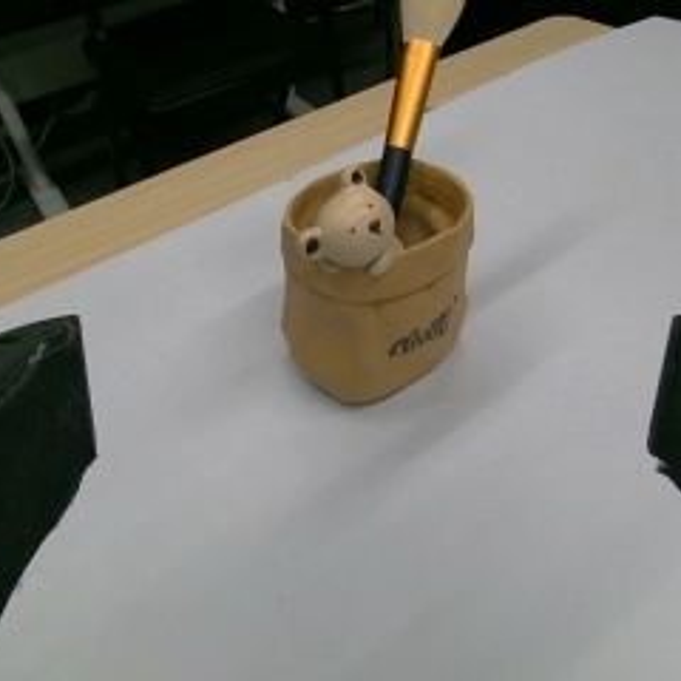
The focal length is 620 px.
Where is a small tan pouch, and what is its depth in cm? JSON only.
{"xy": [373, 327], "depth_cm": 24.0}
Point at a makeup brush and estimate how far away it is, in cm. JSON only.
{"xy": [424, 49], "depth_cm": 25.4}
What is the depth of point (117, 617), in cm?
21.6
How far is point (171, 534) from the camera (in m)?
0.24
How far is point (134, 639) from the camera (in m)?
0.21
